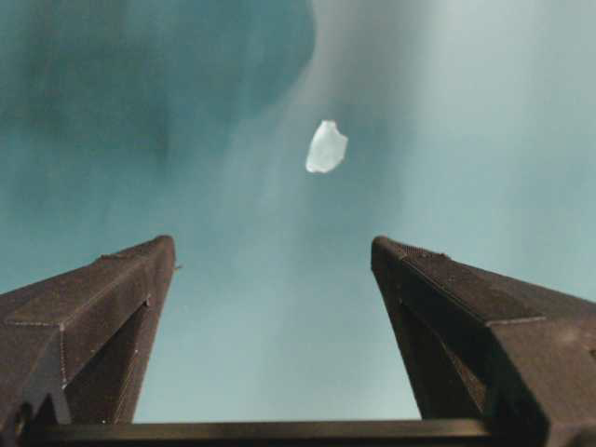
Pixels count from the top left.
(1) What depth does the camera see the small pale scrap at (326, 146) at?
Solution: around 200 mm
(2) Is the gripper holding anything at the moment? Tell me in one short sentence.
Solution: No, there is nothing visible between its open jaws.
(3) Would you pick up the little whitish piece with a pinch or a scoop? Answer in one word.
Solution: Pinch
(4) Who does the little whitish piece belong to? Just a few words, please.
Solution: The photo can't tell.
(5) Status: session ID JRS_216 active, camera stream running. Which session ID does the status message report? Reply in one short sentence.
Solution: The session ID is JRS_216.
